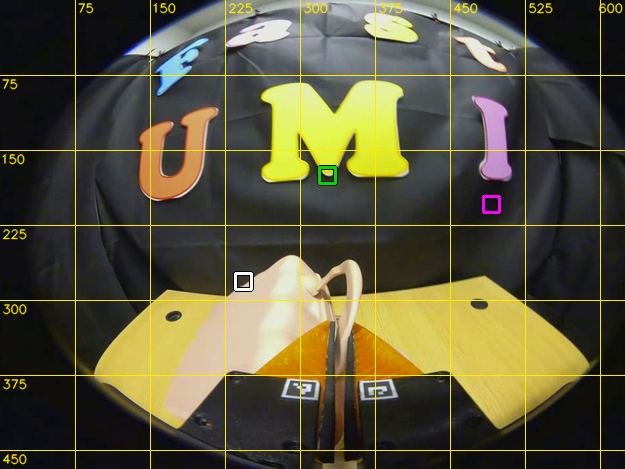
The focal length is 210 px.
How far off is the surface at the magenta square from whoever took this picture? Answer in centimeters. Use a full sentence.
In this image, the depth of the surface at the magenta square is roughly 43.3 centimetres.
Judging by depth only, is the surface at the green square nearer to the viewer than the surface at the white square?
Yes.
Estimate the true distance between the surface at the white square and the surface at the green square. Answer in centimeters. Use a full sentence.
The surface at the green square lies at a distance from the surface at the white square of about 37.0 centimetres.
